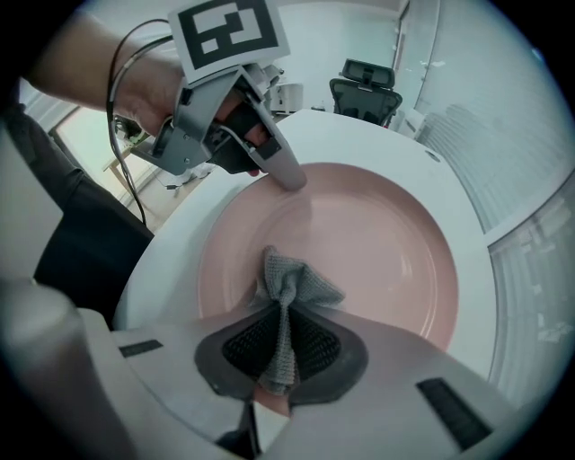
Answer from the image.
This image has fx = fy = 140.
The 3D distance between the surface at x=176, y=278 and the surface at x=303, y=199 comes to eighteen centimetres.
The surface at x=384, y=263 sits twelve centimetres from the camera.
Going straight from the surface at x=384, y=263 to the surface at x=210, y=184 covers twenty-six centimetres.
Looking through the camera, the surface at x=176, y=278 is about thirteen centimetres away.
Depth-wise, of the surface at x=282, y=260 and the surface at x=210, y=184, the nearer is the surface at x=282, y=260.
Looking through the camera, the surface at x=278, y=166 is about twelve centimetres away.
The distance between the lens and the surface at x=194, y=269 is thirteen centimetres.
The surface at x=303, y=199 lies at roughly sixteen centimetres from the camera.
